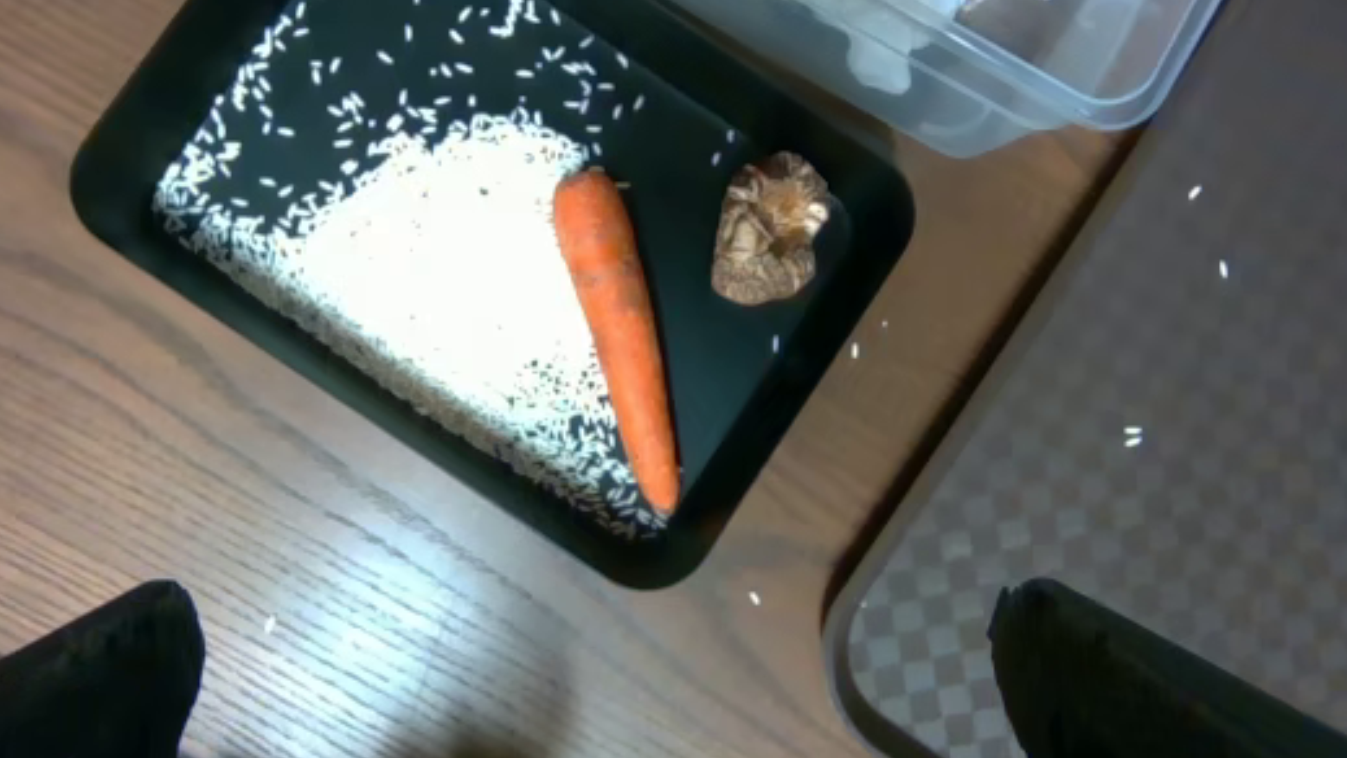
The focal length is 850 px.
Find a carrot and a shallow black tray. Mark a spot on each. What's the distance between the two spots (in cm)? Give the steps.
Carrot: pixel (587, 211), depth: about 32.5 cm
Shallow black tray: pixel (728, 369), depth: about 34.6 cm
Gap in the image plane: about 8.4 cm
Depth gap = 34.6 - 32.5 = 2.1 cm
Straight-line distance = sqrt(gap in the image plane^2 + depth gap^2) = sqrt(8.4^2 + 2.1^2) = 8.7 cm
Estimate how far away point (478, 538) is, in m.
0.34
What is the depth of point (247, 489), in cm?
34.3
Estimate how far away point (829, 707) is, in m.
0.35
